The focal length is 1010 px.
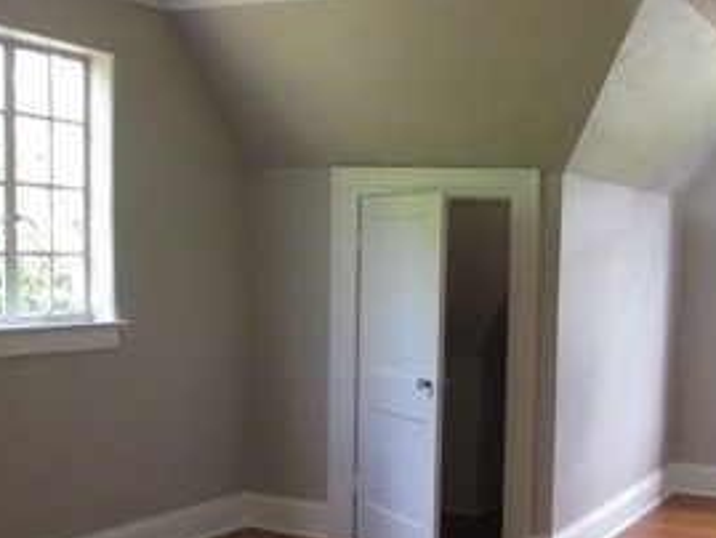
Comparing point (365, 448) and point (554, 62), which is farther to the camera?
point (365, 448)

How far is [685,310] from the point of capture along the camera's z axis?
263 inches

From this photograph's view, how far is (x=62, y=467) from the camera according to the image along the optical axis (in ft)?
14.7

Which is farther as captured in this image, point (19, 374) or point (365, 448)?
point (365, 448)

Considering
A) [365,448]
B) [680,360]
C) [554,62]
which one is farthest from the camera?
[680,360]

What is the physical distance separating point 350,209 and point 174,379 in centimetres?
126

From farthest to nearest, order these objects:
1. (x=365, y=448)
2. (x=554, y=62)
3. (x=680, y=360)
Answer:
(x=680, y=360) → (x=365, y=448) → (x=554, y=62)

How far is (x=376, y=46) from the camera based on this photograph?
450cm

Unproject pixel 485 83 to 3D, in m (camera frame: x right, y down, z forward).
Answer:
(0.57, -0.82, 4.48)

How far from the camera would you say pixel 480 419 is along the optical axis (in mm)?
6234

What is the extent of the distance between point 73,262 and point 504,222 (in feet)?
7.62

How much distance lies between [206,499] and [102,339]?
1.21 metres

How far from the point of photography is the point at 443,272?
4742 millimetres

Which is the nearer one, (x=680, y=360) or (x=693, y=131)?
(x=693, y=131)

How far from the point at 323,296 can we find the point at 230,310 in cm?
52

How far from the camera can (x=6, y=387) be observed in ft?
13.8

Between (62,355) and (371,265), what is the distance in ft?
5.33

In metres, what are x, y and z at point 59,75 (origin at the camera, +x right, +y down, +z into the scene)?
(-1.33, -0.86, 4.53)

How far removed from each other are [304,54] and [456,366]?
2.40 meters

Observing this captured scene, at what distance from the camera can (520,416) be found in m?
4.89

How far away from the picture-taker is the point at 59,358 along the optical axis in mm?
4438

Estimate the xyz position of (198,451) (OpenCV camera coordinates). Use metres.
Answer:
(-0.83, 0.96, 5.28)

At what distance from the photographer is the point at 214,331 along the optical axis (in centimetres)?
537
